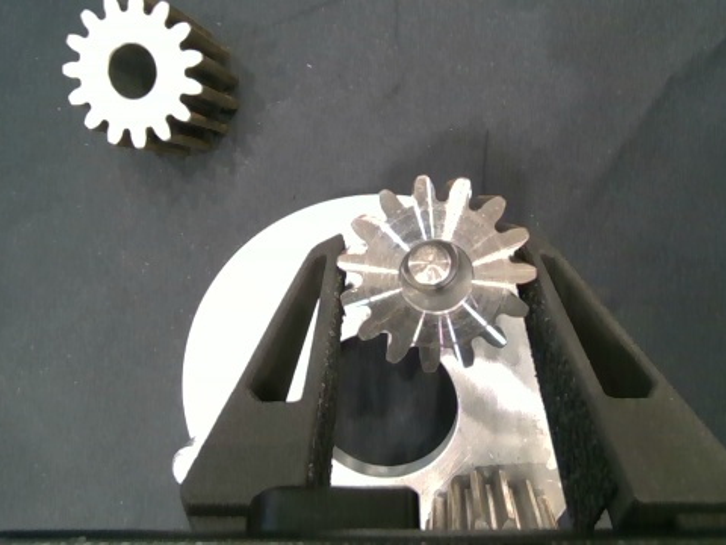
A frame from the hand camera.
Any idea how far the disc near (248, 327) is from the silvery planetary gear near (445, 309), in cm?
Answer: 8.2 cm
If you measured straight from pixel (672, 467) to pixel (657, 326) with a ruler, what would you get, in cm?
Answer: 10.0 cm
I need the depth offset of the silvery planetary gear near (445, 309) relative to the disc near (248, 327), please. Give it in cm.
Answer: -6.0 cm
